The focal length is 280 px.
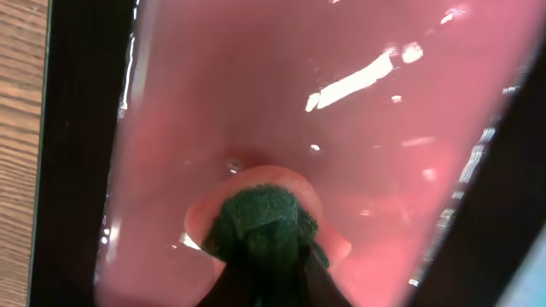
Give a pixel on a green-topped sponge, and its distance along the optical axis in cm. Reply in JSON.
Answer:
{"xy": [260, 223], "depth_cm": 8.5}

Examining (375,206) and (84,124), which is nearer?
(84,124)

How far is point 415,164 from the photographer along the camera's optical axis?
5.18 inches

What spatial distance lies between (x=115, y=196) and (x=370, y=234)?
132mm

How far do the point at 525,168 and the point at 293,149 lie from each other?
0.316 ft

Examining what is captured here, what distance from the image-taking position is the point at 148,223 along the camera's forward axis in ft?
0.473

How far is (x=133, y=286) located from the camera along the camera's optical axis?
0.155 meters

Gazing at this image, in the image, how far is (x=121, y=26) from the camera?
0.115 m

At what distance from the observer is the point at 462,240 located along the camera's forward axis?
0.131 meters

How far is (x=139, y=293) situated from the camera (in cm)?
15.6

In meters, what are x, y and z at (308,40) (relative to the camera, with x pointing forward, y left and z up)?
(0.118, -0.015, 0.049)

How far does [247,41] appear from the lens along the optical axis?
4.70 inches

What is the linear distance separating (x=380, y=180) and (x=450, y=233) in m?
0.046

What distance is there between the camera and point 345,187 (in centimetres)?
13.6

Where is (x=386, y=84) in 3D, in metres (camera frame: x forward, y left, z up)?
(0.122, -0.050, 0.031)

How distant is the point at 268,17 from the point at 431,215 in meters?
0.122
